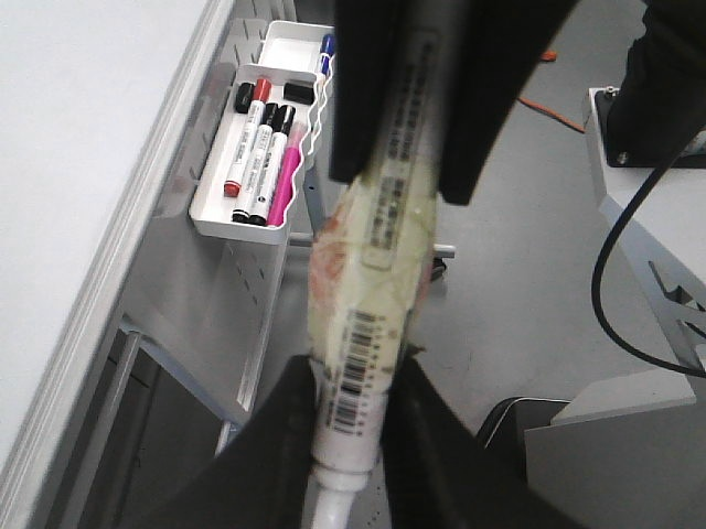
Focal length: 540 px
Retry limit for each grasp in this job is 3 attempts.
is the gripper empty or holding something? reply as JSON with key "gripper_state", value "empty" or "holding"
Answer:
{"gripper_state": "holding"}
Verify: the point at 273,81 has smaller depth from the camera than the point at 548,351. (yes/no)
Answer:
yes
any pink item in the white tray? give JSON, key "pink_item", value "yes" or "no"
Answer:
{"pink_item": "yes"}
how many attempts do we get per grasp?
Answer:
You get 3 attempts per grasp.
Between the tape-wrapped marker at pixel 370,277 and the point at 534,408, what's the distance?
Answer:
91.3 centimetres
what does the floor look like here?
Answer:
The floor is plain grey.
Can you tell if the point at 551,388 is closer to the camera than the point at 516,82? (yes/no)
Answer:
no
